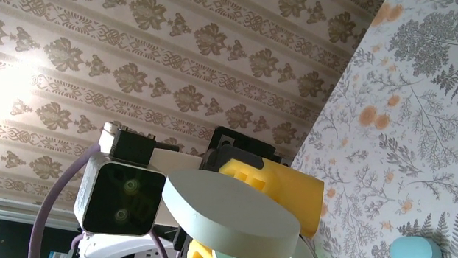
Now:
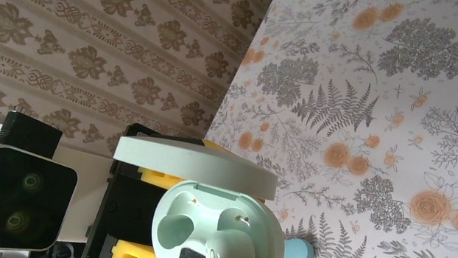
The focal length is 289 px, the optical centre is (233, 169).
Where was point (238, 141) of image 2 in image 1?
[359, 116]
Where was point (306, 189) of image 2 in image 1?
[440, 180]
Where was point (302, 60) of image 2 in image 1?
[457, 12]
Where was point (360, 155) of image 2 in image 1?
out of view
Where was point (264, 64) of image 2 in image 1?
[401, 22]
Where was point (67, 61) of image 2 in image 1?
[193, 40]
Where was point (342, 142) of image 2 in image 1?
out of view
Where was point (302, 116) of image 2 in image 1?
[446, 88]
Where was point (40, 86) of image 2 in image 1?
[172, 65]
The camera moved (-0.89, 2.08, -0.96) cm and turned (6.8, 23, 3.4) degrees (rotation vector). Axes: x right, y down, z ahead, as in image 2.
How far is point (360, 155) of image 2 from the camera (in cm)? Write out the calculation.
Same point in image 1: out of view, so can't triangulate
Depth ≈ 42.3 cm
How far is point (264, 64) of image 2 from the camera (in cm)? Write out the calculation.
Same point in image 1: (401, 22)
Lens distortion: small
With the camera's turn undone = (401, 22) rotated by (-6.8, -23, -3.4) degrees = (259, 73)
Disparity in y = 73 - 64 = 9 px, too small to triangulate
Depth ≈ 63.7 cm
